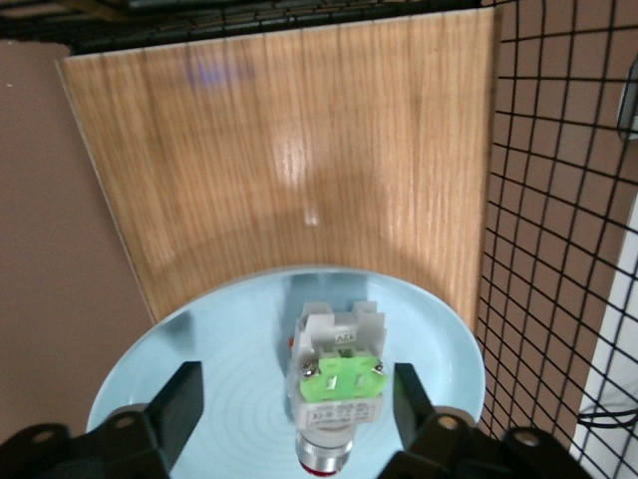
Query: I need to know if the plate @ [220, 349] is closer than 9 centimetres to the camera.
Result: No
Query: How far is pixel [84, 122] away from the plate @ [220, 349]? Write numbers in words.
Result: Ten centimetres
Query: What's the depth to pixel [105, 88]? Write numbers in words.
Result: Thirteen centimetres
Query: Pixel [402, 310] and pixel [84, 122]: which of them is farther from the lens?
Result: Pixel [402, 310]
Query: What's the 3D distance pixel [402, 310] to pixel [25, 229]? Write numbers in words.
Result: Twenty-eight centimetres
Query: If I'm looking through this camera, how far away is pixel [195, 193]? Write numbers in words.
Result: Fifteen centimetres
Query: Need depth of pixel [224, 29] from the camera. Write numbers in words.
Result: Thirteen centimetres
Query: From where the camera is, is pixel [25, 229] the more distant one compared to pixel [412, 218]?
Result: Yes
